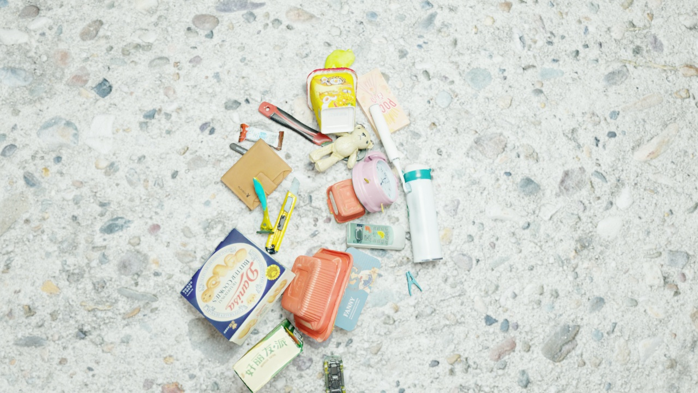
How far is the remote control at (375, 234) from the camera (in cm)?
114.0
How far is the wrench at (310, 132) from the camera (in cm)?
117.4
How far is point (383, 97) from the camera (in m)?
1.18
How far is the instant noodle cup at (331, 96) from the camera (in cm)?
112.4
